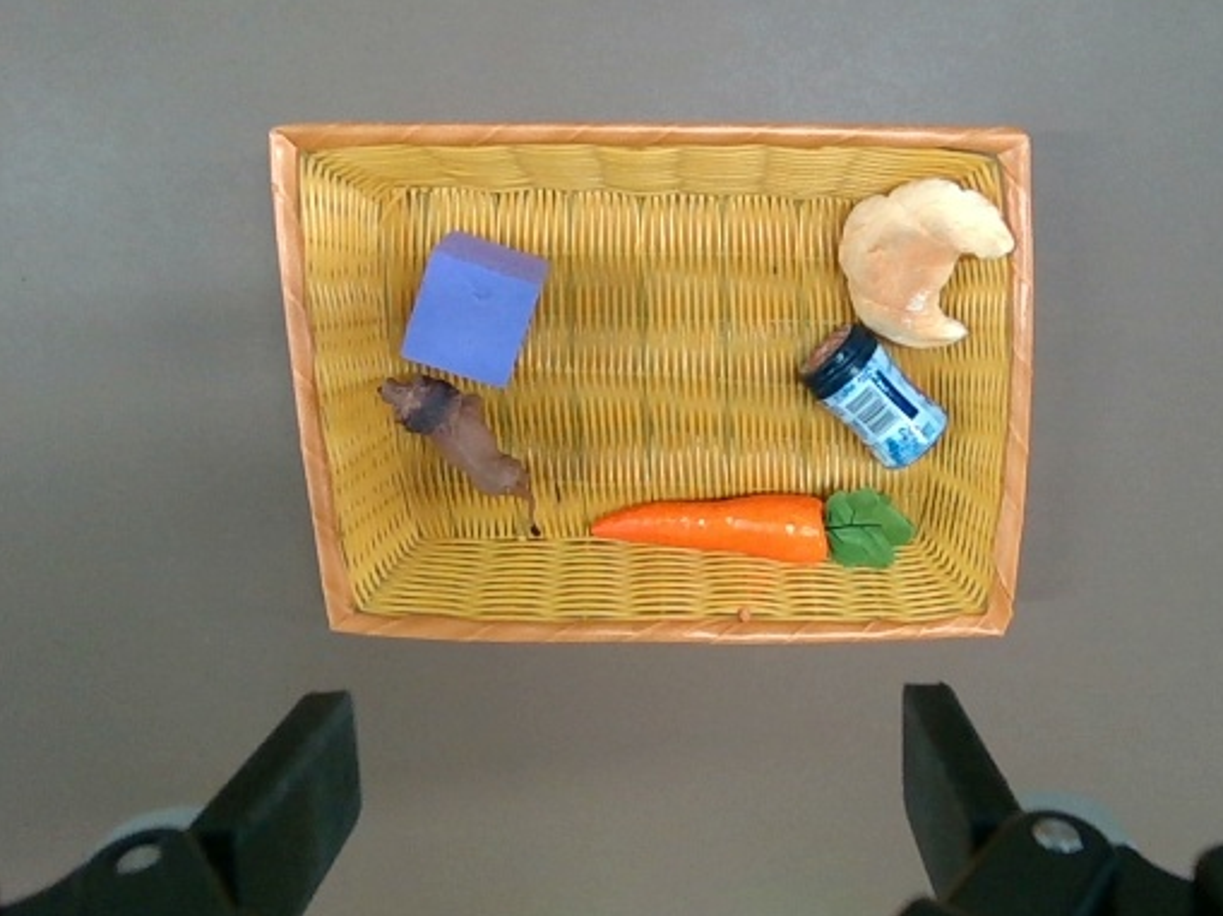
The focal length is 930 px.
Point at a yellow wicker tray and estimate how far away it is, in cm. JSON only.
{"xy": [1012, 385], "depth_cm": 50.8}
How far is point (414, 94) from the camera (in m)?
0.536
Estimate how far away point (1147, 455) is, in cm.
58.0
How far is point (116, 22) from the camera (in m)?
0.527
